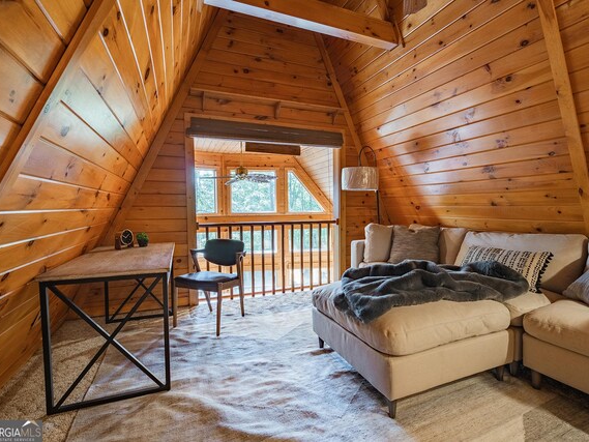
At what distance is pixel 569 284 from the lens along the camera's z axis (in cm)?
213

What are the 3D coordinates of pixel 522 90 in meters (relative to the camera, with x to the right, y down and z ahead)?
(1.59, -0.91, 2.12)

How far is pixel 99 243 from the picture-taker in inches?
122

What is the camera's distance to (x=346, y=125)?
398 centimetres

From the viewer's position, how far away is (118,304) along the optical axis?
328 cm

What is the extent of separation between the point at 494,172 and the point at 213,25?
10.1 ft

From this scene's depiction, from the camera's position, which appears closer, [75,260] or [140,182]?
[75,260]

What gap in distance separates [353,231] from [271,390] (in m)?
2.61

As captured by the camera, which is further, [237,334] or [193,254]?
[193,254]

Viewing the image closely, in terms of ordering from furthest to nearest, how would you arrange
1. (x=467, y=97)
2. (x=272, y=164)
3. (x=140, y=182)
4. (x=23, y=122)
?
(x=272, y=164) → (x=140, y=182) → (x=467, y=97) → (x=23, y=122)

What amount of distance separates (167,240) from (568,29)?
142 inches

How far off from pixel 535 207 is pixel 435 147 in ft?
3.30

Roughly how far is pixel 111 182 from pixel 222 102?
5.20 ft

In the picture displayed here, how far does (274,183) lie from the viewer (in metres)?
6.75

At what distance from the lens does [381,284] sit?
1893mm

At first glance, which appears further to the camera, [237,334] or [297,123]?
[297,123]

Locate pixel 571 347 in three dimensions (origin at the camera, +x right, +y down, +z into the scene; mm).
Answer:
(1464, 665, 1587)

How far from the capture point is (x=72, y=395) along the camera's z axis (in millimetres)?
1873

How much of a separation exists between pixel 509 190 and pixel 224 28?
322 centimetres

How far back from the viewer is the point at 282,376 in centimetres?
203

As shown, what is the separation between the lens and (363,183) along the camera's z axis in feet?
10.6

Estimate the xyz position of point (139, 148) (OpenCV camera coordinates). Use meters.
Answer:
(-1.30, -0.61, 2.70)

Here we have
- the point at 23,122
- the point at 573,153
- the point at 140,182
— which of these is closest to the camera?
the point at 23,122
